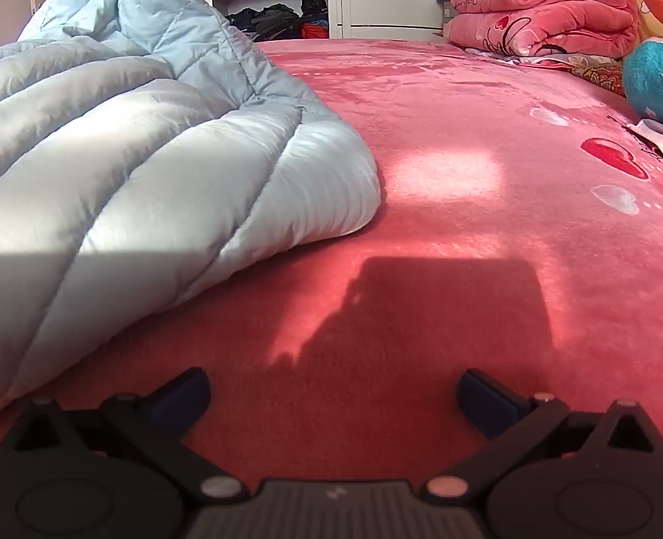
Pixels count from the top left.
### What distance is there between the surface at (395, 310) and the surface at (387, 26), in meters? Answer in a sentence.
The direct distance between the surface at (395, 310) and the surface at (387, 26) works out to 2.278 m.

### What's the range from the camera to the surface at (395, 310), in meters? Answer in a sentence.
The surface at (395, 310) appears at a camera distance of 0.159 m.

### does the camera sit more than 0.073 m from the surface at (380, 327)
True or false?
True

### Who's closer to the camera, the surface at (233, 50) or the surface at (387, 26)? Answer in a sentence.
Between the surface at (233, 50) and the surface at (387, 26), the lens is nearest to the surface at (233, 50).

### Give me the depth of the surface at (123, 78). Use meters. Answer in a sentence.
In this image, the depth of the surface at (123, 78) is roughly 0.155 m.

